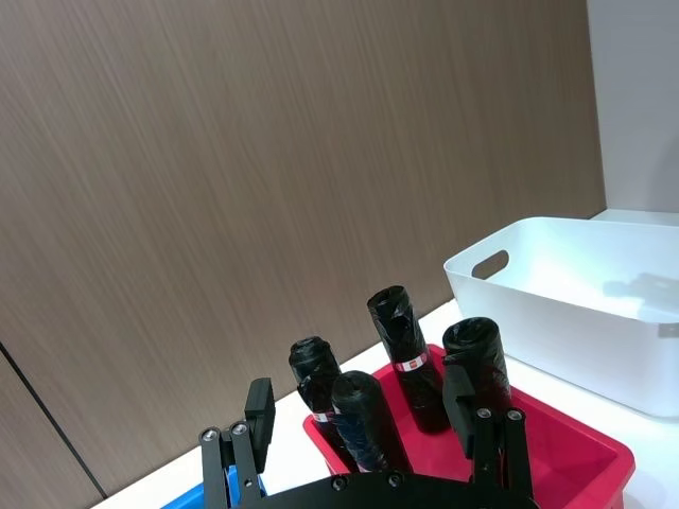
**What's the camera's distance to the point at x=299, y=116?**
546 millimetres

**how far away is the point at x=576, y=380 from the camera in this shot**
437 millimetres

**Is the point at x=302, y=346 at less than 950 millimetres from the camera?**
Yes

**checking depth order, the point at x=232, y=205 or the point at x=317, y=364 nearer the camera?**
The point at x=317, y=364

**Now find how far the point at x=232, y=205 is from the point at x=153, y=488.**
357 millimetres

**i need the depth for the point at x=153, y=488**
500 millimetres

